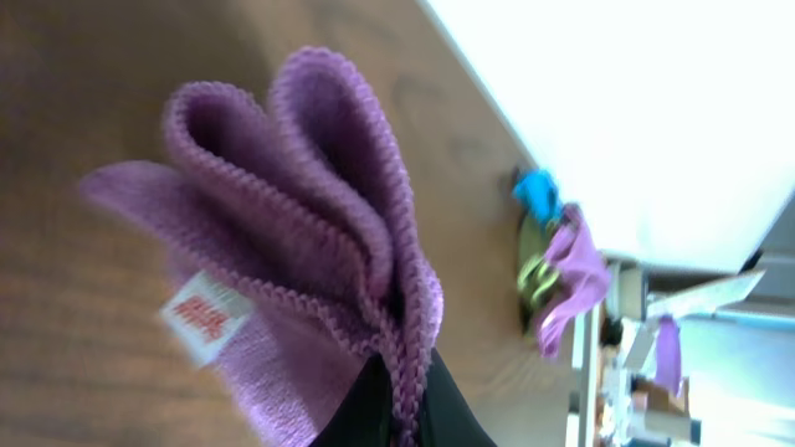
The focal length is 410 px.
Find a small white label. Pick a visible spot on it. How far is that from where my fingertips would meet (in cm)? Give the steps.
Where the fingertips would meet: pixel (396, 367), depth ≈ 9.5 cm
Small white label: pixel (205, 314), depth ≈ 17.8 cm
Forward = object depth − fingertip depth = 17.8 − 9.5 = 8.3 cm
Right of the fingertips ≈ -8.5 cm
Down from the fingertips ≈ 0.6 cm
Distance = √(forward² + right² + down²) = √(8.3² + (-8.5)² + 0.6²) = 11.9 cm
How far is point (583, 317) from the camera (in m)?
1.139
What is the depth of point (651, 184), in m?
0.748
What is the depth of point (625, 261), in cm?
132.3
